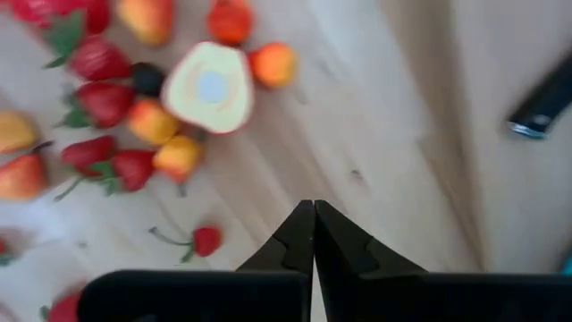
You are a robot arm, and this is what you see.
Q: Give the depth of the surface at (256, 29) relative to the camera. Reply in plain English.
A: 8.1 inches from the camera.
Q: Let me check the distance from the surface at (315, 145) to the surface at (59, 134). Reply in plain English.
A: Close to 7.6 inches.
Q: is the surface at (94, 14) closer than 9.7 inches to the camera
A: yes
Q: How far does the surface at (299, 134) sit from the surface at (544, 94)? Reply in plain English.
A: ~6.0 inches
Q: Let me know the depth of the surface at (59, 134). Reply in plain English.
A: I'd say 8.5 inches.
Q: Give me the range from the camera to the surface at (544, 94). Reply in plain English.
A: Looks like 6.6 inches.
